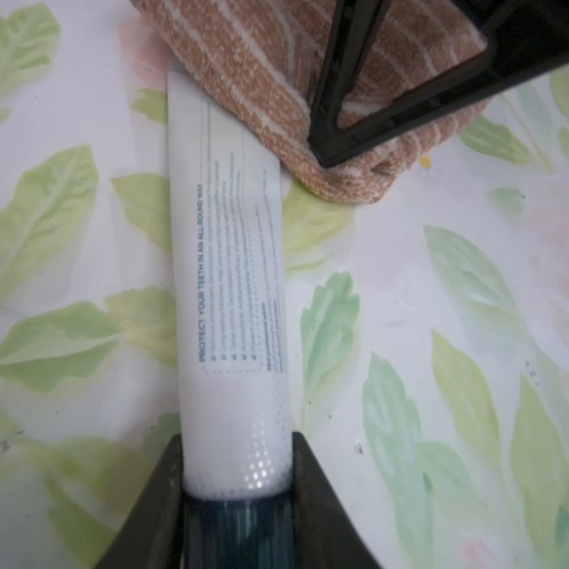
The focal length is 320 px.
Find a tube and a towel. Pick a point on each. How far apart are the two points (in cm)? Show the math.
Tube: at (226, 189), depth ≈ 11.5 cm
Towel: at (248, 41), depth ≈ 12.0 cm
Offset in the image plane ≈ 5.4 cm
Depth offset = 12.0 - 11.5 = 0.5 cm
Distance = √(offset in the image plane² + depth offset²) = √(5.4² + 0.5²) = 5.4 cm
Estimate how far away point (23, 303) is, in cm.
10.0
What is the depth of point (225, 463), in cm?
7.7
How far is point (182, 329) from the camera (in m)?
0.098
